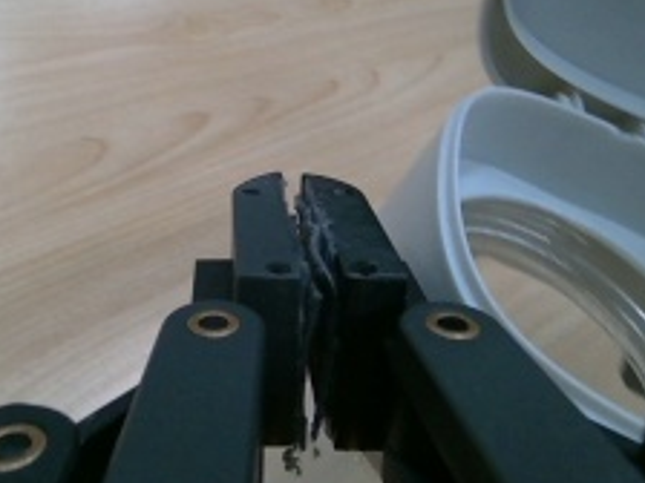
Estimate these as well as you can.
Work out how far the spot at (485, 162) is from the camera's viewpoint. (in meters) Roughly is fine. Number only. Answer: 0.17
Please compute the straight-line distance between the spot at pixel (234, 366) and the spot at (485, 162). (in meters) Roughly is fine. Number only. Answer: 0.12
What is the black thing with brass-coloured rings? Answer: It is a robotic gripper with two jaws.
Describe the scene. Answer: A black two-jawed gripper with worn, ragged inner edges points out over a light wood-grain surface. To the right is a pale, rounded container with its lid open and a clear, ridged section inside.
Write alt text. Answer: A worn black gripper beside an open pale container on a wood-grain surface.
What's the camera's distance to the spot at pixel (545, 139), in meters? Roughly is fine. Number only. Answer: 0.16
